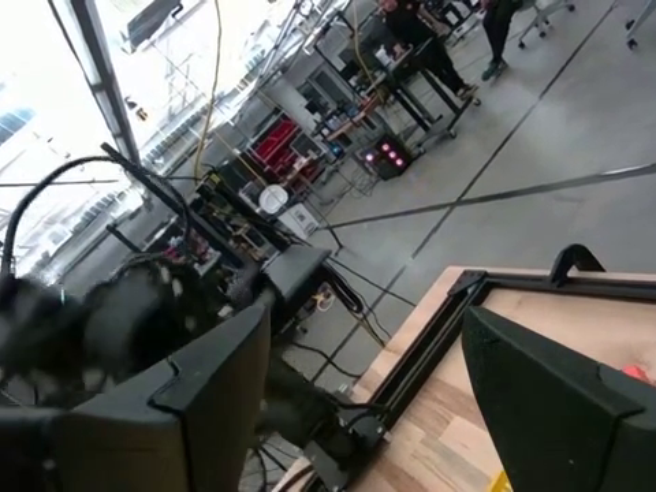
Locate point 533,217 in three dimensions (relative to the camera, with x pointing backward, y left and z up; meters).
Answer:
(-2.539, -1.172, 0.160)

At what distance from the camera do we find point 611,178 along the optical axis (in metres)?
2.28

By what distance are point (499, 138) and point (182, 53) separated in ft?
10.06

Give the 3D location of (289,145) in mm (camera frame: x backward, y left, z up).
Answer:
(-4926, 433, 1109)

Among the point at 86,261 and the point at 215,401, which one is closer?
the point at 215,401

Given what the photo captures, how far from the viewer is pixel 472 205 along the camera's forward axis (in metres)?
3.24

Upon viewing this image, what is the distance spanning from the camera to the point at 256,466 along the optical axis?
95.70 inches

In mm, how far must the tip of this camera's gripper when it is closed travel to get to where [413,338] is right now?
758

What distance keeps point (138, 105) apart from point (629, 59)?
13.436 ft

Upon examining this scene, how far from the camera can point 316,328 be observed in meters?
3.65

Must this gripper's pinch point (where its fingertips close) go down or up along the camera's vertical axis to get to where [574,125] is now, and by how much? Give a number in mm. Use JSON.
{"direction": "up", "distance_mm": 830}

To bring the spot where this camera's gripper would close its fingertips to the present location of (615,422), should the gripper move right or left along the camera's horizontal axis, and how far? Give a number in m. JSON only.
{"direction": "right", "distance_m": 0.027}

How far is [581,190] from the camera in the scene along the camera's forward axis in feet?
7.82

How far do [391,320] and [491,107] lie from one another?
2.83 metres

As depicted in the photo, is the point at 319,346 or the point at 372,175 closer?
the point at 319,346

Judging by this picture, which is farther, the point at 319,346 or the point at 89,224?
the point at 89,224

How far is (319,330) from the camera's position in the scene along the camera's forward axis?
360.6 cm

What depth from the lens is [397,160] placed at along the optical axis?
5055 mm

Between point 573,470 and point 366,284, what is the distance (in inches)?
139.38

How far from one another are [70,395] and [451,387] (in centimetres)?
53.5

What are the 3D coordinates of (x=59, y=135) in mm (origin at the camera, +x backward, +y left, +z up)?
(-3729, 2271, 930)

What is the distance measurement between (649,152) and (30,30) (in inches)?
147.11

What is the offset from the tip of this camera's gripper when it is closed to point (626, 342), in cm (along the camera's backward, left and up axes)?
(-40.0, -33.3, -9.2)

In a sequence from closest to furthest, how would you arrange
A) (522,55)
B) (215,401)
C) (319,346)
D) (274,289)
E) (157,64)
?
1. (215,401)
2. (274,289)
3. (319,346)
4. (157,64)
5. (522,55)

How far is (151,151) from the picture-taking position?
444.8 centimetres

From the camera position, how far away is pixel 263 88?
4.72m

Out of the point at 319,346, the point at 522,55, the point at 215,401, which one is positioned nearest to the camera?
the point at 215,401
